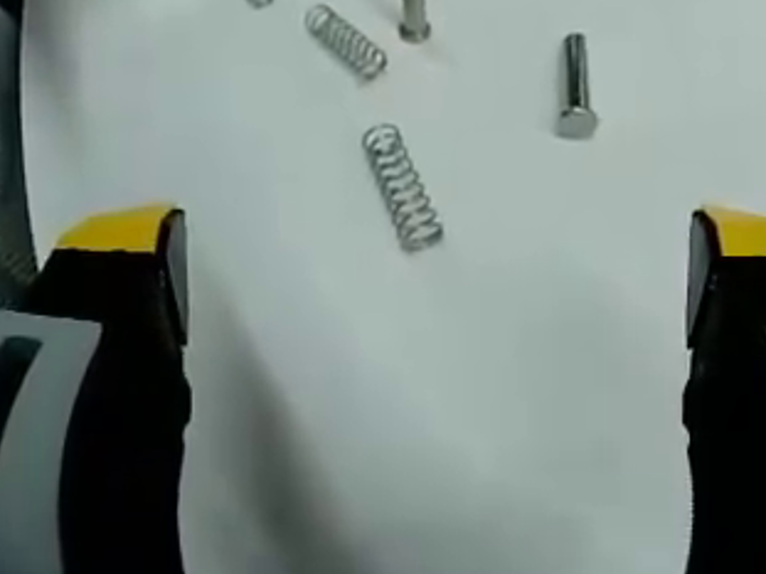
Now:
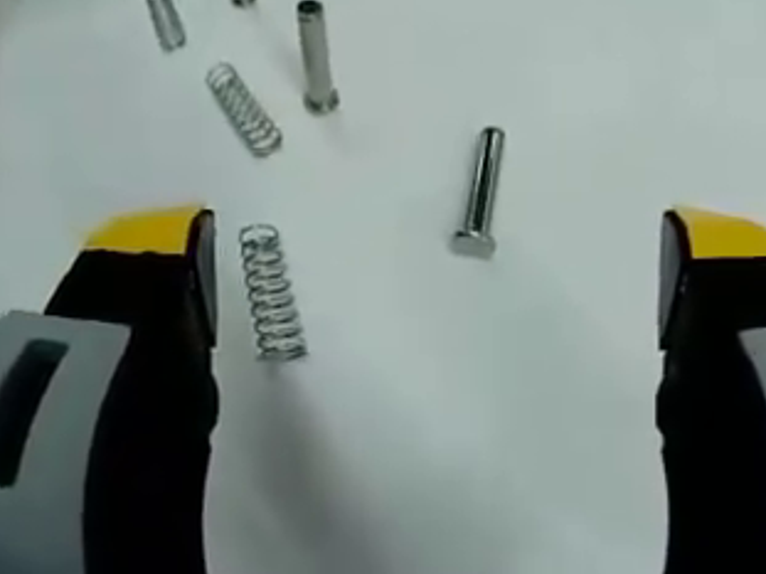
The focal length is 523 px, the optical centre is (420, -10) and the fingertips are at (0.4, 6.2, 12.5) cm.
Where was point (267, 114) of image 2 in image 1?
[371, 41]
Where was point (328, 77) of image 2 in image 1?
[423, 7]
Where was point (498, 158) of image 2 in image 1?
[584, 56]
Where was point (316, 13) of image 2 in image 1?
out of view
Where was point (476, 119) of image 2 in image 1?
[556, 32]
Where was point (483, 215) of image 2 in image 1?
[582, 95]
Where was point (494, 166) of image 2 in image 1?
[583, 61]
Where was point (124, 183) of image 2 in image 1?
[231, 124]
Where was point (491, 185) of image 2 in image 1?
[583, 74]
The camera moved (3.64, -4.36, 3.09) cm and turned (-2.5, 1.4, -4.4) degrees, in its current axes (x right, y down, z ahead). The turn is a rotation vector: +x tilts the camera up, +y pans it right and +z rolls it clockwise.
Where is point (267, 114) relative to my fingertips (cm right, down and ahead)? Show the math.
In image 1: (371, 41)
Lens distortion: small
With the camera's turn undone = (371, 41) rotated by (2.5, -1.4, 4.4) degrees = (355, 14)
Shift in y = 14 - 114 = -100 px
Pixels from centre = 14 - (-10) = 24 px
Depth = (focal length * move down - pixels from centre * move ahead) / shift = (523 * (-4.36) - 24 * 3.09) / (-100) = (-2280.28 - 74.16) / (-100) = -2354.44 / (-100) = 23.5 cm
Right of the camera ≈ -7.3 cm
Down from the camera ≈ 5.9 cm
From the fingertips = (right, down, depth) - fingertips = (-7.3, 5.9, 23.5) - (0.4, 6.2, 12.5) = (-7.7, -0.3, 11.0) cm
Would closing now pinch that exact spot? no
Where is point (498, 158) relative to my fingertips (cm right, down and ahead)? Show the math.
In image 1: (584, 56)
Lens distortion: small
With the camera's turn undone = (584, 56) rotated by (2.5, -1.4, 4.4) degrees = (565, 44)
Shift in y = 44 - 158 = -114 px
Pixels from centre = 44 - (-10) = 54 px
Depth = (focal length * move down - pixels from centre * move ahead) / shift = (523 * (-4.36) - 54 * 3.09) / (-114) = (-2280.28 - 166.86) / (-114) = -2447.14 / (-114) = 21.5 cm
Right of the camera ≈ 3.4 cm
Down from the camera ≈ 7.2 cm
From the fingertips = (right, down, depth) - fingertips = (3.4, 7.2, 21.5) - (0.4, 6.2, 12.5) = (3.0, 1.0, 9.0) cm
Would closing now pinch that exact spot? no
